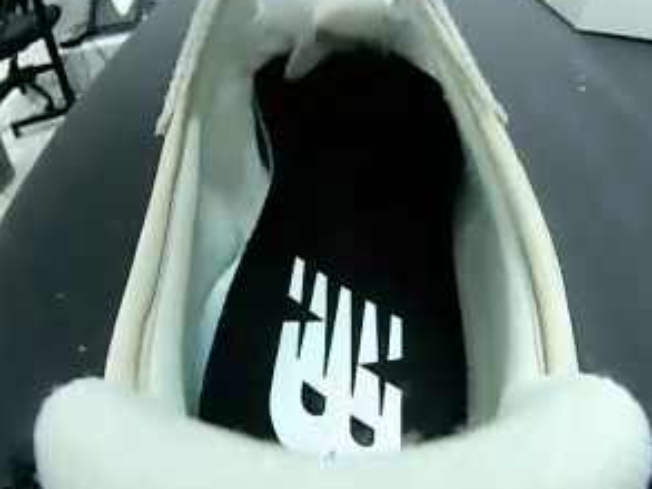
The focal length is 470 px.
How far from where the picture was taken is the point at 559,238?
17.9cm

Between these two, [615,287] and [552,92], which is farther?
[552,92]

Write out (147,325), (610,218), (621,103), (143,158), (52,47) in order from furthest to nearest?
1. (52,47)
2. (621,103)
3. (143,158)
4. (610,218)
5. (147,325)

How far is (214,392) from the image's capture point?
9.9cm

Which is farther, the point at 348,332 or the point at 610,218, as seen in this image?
the point at 610,218

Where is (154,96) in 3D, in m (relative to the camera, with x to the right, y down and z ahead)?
(-0.114, -0.097, 0.285)

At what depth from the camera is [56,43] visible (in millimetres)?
1567

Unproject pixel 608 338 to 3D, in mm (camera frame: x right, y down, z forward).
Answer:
(100, 34, 144)

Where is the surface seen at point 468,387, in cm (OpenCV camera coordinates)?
(3.2, 3.2, 9.9)

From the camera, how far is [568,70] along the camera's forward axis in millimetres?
288

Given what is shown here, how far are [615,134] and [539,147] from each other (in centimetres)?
5.9

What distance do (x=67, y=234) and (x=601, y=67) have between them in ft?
1.198

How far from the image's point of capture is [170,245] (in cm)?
8.5

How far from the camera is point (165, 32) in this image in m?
0.373

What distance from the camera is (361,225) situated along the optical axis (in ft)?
0.434

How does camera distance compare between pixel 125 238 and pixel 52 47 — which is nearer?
pixel 125 238

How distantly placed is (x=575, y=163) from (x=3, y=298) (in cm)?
28.2

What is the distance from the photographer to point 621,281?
0.528ft

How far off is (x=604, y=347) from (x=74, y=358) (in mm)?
192

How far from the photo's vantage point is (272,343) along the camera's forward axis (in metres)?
0.108

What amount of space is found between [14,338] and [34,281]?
0.031m

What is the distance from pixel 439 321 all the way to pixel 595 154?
0.557 ft

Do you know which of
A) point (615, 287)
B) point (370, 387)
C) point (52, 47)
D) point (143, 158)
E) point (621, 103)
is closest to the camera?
point (370, 387)
